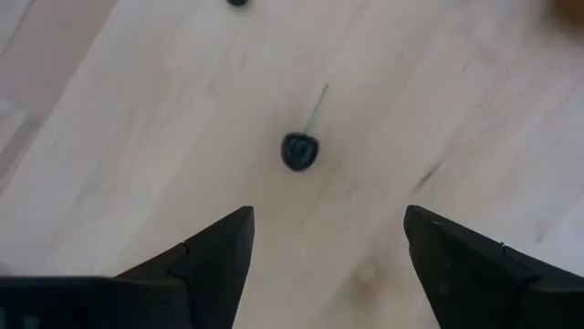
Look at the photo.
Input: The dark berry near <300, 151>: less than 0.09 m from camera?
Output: no
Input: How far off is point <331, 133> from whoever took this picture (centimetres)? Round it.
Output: 20 cm
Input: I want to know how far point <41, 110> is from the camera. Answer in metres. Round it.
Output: 0.20 m
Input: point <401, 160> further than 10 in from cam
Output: no
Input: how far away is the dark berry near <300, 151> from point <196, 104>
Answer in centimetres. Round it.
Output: 8 cm
